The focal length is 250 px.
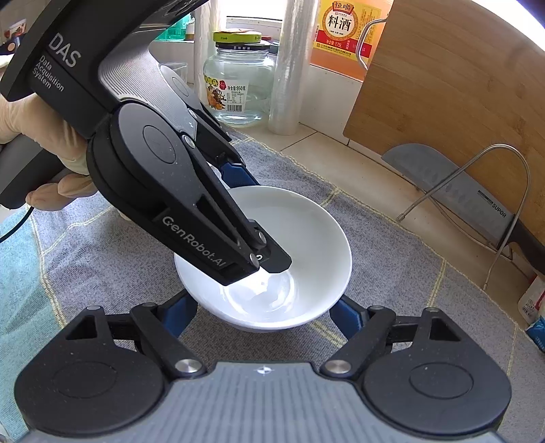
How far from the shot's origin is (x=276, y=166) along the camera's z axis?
0.294 m

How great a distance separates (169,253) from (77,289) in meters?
0.093

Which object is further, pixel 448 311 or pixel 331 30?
pixel 331 30

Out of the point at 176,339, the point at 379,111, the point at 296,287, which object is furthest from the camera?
the point at 379,111

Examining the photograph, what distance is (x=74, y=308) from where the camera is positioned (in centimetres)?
16.1

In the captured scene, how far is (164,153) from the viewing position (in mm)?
83

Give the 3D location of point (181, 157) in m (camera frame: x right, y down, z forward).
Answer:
(-0.033, -0.030, 0.094)

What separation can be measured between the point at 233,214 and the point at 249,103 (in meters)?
0.296

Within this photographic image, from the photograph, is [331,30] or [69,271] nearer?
[69,271]

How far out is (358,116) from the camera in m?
0.255

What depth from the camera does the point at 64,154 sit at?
3.20 inches

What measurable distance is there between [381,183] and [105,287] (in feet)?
1.118

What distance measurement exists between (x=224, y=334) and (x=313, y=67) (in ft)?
1.235

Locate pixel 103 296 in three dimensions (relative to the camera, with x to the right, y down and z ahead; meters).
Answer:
(-0.131, 0.052, 0.173)

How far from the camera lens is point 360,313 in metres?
0.103

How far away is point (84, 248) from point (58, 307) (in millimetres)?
64

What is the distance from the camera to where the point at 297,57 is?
27.7 centimetres

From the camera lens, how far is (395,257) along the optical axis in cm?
23.2

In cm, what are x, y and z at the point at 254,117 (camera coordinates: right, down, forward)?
(-1.5, -18.1, 36.9)

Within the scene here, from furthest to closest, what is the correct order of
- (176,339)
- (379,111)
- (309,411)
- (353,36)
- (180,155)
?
(353,36)
(379,111)
(180,155)
(176,339)
(309,411)

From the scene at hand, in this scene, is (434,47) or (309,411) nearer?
(309,411)

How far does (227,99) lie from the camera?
0.335m

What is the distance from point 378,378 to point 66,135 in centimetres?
13.6
